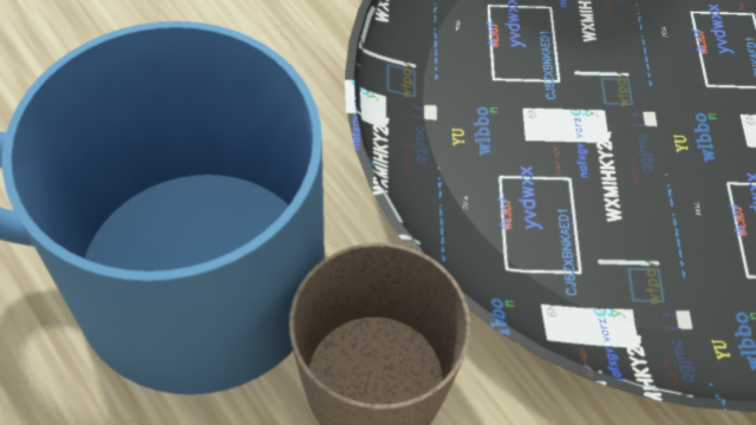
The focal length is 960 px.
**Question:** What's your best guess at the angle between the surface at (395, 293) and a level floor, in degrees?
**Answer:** about 86 degrees

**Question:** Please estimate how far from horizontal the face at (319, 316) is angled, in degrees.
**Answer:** about 86 degrees

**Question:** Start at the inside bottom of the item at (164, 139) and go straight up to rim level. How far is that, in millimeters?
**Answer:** about 77 mm

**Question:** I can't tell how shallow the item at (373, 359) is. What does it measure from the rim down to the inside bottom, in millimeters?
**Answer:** about 43 mm

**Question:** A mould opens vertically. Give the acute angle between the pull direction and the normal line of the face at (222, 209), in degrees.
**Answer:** about 0 degrees

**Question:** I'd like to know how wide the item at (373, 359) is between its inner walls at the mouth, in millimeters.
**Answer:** about 48 mm

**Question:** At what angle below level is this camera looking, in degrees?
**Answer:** about 59 degrees

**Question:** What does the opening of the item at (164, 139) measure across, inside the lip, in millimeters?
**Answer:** about 79 mm

